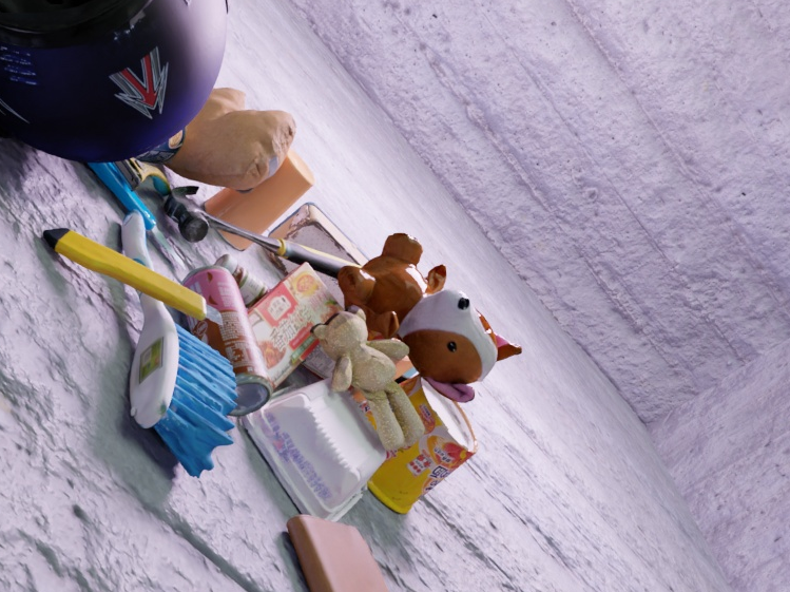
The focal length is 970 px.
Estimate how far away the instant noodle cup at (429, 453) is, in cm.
109.2
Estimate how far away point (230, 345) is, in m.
0.878
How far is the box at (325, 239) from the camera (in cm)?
129.2
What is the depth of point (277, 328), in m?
1.050
